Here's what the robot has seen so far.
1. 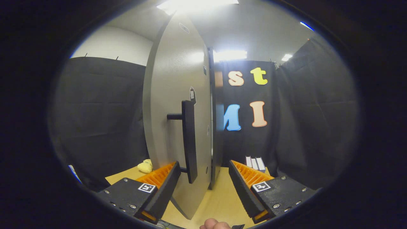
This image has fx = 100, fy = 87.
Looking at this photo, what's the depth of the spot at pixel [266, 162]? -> That's 90.4 centimeters.
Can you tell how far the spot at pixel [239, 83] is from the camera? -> It's roughly 101.4 centimeters from the lens.
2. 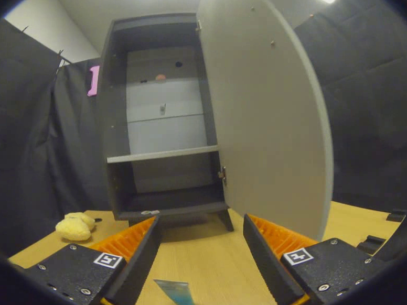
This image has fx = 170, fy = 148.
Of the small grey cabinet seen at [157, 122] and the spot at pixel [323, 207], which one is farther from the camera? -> Farther: the small grey cabinet seen at [157, 122]
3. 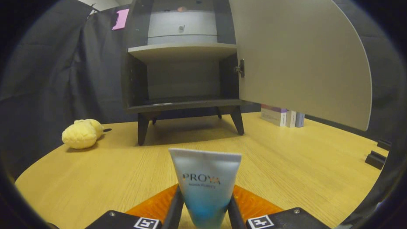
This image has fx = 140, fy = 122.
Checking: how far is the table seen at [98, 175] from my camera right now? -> 22.3 centimeters.
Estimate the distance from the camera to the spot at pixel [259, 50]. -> The spot at pixel [259, 50] sits about 28.6 centimeters away.
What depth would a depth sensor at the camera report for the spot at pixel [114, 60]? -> Depth: 75.9 centimeters.
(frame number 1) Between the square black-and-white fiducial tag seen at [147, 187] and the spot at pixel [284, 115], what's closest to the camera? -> The closer one is the square black-and-white fiducial tag seen at [147, 187].
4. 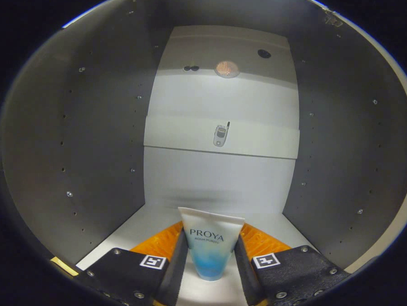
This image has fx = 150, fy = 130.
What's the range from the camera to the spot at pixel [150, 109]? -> I'd say 30.2 centimeters.
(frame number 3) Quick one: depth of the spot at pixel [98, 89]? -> 75.0 centimeters, roughly.
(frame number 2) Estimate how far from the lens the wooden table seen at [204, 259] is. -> Roughly 36.8 centimeters.
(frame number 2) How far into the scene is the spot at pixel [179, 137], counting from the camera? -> About 74.1 centimeters.
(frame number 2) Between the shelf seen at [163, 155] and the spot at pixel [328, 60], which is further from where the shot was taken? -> That would be the spot at pixel [328, 60].
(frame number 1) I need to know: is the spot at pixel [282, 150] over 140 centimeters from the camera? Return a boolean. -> False
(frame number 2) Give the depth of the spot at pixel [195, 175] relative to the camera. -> I'd estimate 72.2 centimeters.
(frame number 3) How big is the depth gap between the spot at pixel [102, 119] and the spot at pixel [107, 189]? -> by 59.0 centimeters
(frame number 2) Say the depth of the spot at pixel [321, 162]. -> The depth is 15.0 centimeters.
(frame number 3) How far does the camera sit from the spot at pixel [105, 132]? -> The camera is 56.6 centimeters from the spot at pixel [105, 132].
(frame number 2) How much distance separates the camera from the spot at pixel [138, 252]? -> Looks like 8.9 centimeters.
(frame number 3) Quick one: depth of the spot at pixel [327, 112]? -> 14.5 centimeters or so.
